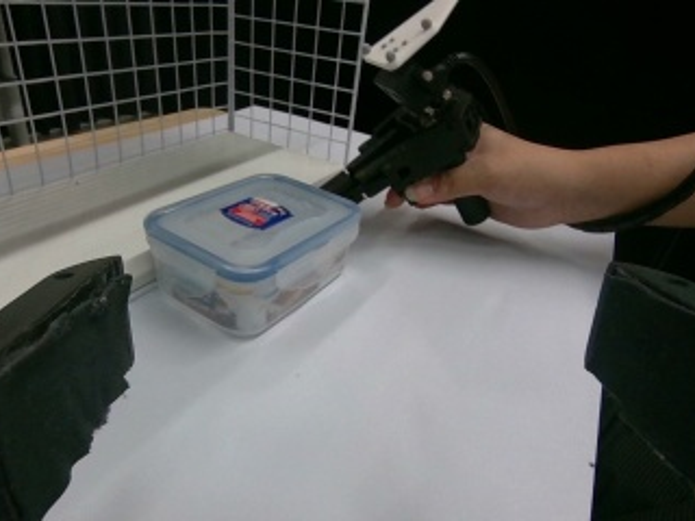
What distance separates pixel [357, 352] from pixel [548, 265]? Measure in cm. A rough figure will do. 21 centimetres
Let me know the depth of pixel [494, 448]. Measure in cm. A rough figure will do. 23 centimetres from the camera.
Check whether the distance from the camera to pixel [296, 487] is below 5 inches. No.
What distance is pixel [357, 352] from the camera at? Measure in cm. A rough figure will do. Approximately 27 centimetres.
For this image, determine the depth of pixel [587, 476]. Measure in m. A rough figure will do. I'd say 0.22 metres.
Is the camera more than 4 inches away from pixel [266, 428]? Yes.
